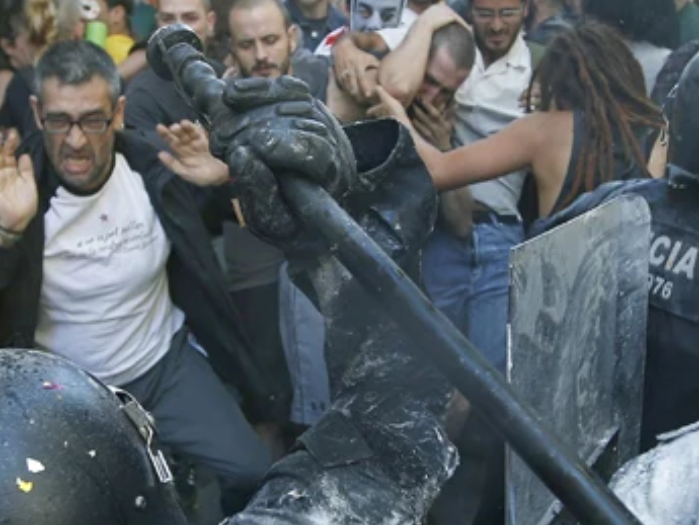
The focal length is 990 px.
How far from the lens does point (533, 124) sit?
3.13 metres

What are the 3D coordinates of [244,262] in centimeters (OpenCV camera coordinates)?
(-41, 0, 379)

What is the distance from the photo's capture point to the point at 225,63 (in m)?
4.85

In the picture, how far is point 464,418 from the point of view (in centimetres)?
349

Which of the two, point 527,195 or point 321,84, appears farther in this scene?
point 321,84

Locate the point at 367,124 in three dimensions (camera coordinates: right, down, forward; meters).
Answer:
(0.03, -0.24, 1.80)

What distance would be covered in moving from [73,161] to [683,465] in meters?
2.34

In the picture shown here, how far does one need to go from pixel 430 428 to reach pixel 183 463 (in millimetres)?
1759

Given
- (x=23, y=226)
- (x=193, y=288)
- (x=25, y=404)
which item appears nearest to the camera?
(x=25, y=404)

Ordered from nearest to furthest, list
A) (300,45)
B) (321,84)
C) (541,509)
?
(541,509)
(321,84)
(300,45)

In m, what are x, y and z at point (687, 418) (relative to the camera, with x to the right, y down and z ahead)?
(0.78, 0.36, 2.30)

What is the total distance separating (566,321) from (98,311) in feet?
6.03

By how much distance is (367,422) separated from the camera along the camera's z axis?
1.67 meters

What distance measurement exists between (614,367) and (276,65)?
8.56 feet

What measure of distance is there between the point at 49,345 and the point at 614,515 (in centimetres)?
245

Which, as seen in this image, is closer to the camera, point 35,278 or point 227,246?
point 35,278

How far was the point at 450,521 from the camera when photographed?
157 inches

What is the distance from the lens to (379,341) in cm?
169

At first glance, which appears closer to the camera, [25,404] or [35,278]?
[25,404]

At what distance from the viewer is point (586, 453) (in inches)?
75.6

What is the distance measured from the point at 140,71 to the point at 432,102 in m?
1.41

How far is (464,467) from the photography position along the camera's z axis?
4300mm

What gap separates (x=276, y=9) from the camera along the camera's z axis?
4193 millimetres
